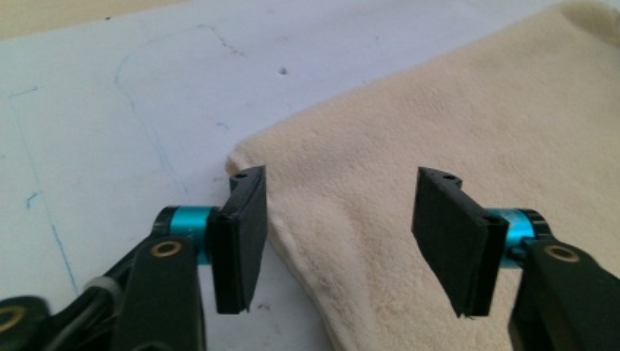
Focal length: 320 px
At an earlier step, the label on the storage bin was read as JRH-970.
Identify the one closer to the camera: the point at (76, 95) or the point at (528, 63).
The point at (76, 95), it seems.

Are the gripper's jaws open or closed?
The jaws are open, with a gap between them.

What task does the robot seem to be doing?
It seems to be handling a cloth, perhaps getting ready to grip it near a corner.

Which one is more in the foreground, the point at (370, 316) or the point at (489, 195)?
The point at (370, 316).

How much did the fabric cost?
I can't tell its price from the photo.

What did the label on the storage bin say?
The label on the storage bin said JRH-970.

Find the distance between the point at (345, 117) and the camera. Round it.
Depth: 19 cm.

